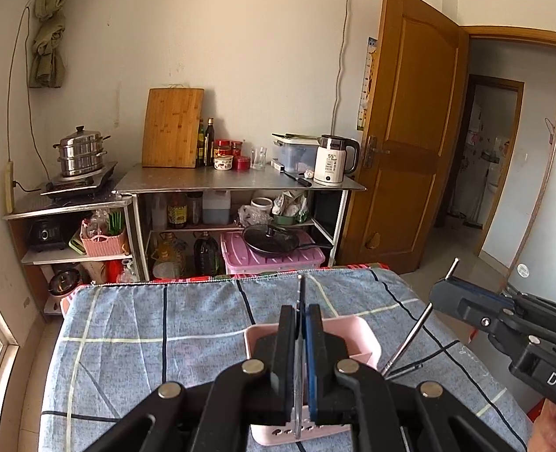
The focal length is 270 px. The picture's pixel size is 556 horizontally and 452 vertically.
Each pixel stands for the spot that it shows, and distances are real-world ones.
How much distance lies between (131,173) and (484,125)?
3.948 m

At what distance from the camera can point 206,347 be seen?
40.2 centimetres

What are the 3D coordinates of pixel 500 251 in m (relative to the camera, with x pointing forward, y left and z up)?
(2.128, -2.332, -0.225)

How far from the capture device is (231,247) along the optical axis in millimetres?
1458

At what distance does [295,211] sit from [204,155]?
631 millimetres

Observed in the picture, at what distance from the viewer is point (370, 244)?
169.0cm

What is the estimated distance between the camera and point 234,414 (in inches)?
2.26

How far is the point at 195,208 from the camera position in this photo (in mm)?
1477

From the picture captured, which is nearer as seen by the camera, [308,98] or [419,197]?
[308,98]

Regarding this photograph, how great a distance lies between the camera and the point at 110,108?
1.190 m

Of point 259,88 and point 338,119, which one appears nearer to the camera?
point 259,88

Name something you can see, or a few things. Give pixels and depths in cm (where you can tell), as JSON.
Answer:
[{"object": "thin metal chopstick", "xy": [300, 288]}, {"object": "pink utensil holder", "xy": [363, 337], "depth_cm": 29.9}, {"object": "table", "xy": [135, 337], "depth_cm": 39.7}, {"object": "wooden door", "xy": [408, 139], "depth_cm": 141.8}]

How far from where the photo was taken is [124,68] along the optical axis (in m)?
1.122

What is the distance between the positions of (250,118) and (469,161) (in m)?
3.073

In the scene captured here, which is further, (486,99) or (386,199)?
(486,99)

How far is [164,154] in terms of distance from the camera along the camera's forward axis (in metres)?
1.342

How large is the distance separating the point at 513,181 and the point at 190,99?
2.879 meters

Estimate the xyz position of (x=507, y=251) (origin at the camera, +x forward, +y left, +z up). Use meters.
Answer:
(2.041, -2.355, -0.222)
